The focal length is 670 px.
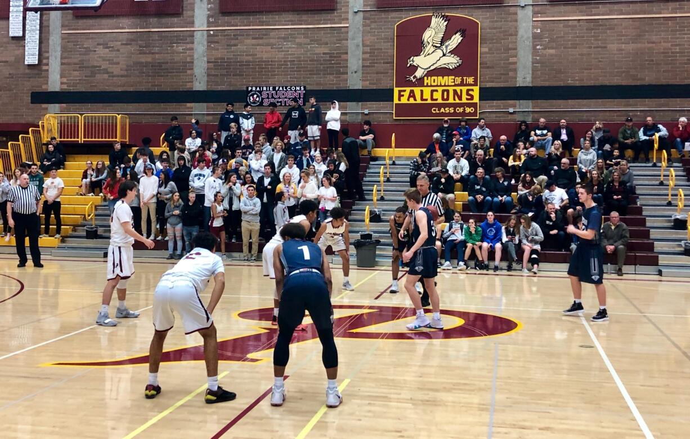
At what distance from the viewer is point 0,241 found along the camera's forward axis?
65.0 feet

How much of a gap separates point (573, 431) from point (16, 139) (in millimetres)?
26100

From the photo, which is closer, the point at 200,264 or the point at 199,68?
the point at 200,264

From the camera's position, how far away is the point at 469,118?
23.2 meters

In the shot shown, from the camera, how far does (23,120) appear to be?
26.0 meters

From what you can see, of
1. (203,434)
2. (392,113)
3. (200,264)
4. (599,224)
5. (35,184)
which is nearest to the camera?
(203,434)

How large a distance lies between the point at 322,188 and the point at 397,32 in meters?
8.59

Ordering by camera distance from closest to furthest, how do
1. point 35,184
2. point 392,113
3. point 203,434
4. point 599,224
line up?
point 203,434 → point 599,224 → point 35,184 → point 392,113

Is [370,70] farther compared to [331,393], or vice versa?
[370,70]

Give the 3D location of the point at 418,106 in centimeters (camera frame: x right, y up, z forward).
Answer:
(257, 397, 2358)

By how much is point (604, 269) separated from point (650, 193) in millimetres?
4786

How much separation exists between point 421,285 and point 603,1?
14.6m

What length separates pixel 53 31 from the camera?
1011 inches

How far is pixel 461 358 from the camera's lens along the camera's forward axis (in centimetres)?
769

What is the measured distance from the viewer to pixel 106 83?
2545 cm

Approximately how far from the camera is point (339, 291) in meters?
12.8

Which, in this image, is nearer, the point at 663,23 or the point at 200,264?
the point at 200,264

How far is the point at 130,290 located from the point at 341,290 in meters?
3.94

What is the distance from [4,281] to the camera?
44.6 ft

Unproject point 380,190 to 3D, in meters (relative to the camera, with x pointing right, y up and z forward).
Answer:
(1.13, 0.93, 21.64)

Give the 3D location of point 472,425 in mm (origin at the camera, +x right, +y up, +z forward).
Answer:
(1030, -1667, 5449)

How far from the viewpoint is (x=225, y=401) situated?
602 centimetres

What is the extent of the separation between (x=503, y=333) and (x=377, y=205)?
1175 centimetres
